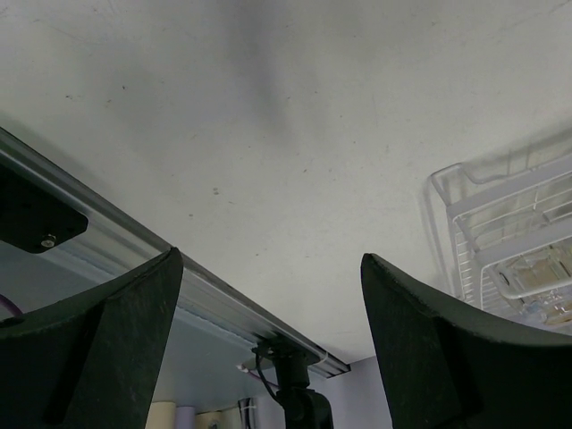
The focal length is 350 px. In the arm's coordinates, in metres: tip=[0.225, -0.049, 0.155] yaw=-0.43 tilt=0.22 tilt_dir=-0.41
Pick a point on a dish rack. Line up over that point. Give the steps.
Dish rack: at (493, 256)
Spot straight below the gripper: (231, 82)
Error right in the picture ≈ 0.192 m
Error up in the picture ≈ -0.117 m
Picture right, in the arm's axes = (cos(yaw), sin(yaw)) = (cos(-0.43), sin(-0.43)) = (0.909, -0.417)
Picture up, in the arm's axes = (-sin(yaw), cos(yaw)) = (0.417, 0.909)
Move = error right × picture right + error up × picture up = 0.192 × (0.909, -0.417) + (-0.117) × (0.417, 0.909) = (0.126, -0.186) m
Goal = tip + move = (0.225, -0.049) + (0.126, -0.186) = (0.351, -0.235) m
Distance to move = √(0.126² + (-0.186)²) = 0.225 m
Lined up to begin with (within 0.02 m)? 0.225 ≥ 0.02, so no
